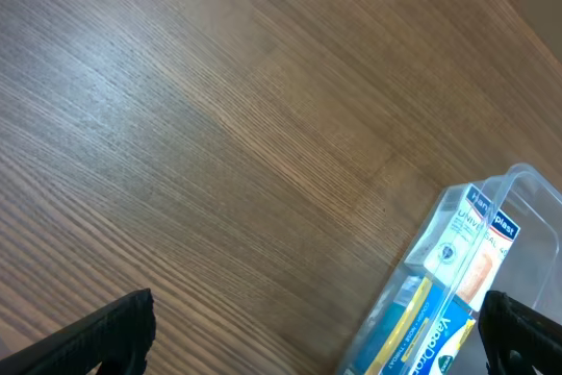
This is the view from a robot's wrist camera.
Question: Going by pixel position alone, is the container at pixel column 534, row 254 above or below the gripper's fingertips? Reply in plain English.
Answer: The container at pixel column 534, row 254 appears above the gripper's fingertips in the image.

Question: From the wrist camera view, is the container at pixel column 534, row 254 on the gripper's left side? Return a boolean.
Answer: False

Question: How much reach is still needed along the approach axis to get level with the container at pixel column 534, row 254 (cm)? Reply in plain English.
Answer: In the gripper's forward direction, the gap from the tips to the container at pixel column 534, row 254 measures 28.1 cm.

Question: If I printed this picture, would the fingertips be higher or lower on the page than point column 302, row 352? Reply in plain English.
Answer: The fingertips are higher in the picture.

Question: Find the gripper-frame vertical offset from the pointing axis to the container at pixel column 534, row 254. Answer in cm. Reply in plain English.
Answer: The up/down offset of the container at pixel column 534, row 254 from the tool axis, in the tool frame, is 19.5 cm down.

